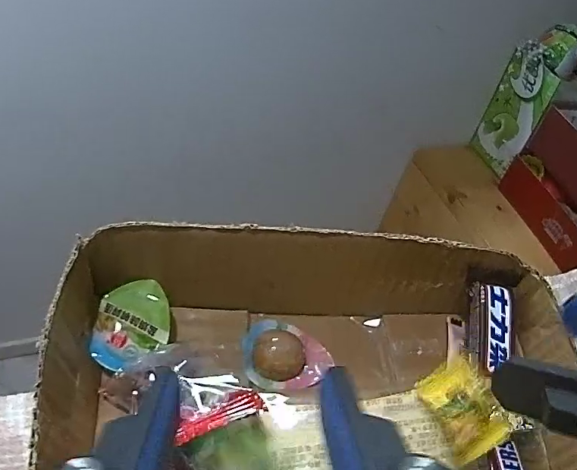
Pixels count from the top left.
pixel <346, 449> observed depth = 8.7 cm
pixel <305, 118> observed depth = 68.0 cm
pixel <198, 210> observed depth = 74.3 cm
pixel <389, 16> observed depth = 58.9 cm
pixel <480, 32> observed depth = 66.4 cm
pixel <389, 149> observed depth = 80.8 cm
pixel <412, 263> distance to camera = 25.1 cm
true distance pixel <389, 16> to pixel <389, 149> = 26.8 cm
